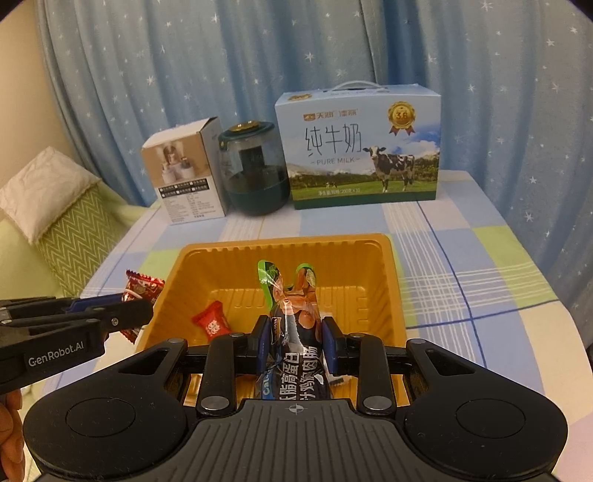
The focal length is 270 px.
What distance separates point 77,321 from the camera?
10.5 centimetres

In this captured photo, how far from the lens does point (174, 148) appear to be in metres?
0.451

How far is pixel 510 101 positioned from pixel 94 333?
77.9 cm

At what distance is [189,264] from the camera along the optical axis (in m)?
0.361

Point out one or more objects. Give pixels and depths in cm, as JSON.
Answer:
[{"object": "green cushion", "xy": [70, 222], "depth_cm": 87.6}, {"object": "orange tray", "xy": [285, 247], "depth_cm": 33.9}]

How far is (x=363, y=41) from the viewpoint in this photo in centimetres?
43.6

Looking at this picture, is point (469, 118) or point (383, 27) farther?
point (469, 118)

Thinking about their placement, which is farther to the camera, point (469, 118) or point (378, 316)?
point (469, 118)

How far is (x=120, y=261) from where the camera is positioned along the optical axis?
1.627 ft

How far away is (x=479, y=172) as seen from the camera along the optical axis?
0.572 meters

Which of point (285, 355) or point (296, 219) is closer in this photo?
point (285, 355)

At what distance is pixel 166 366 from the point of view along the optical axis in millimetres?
70

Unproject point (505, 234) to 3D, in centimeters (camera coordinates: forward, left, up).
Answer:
(37.8, -36.1, 3.8)

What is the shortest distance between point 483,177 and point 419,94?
0.354 meters

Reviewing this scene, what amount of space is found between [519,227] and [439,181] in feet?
1.145

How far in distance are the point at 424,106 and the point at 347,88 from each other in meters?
0.138

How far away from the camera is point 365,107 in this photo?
38.8 cm

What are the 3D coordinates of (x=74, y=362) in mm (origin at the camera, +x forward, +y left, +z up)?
(91, 103, -49)
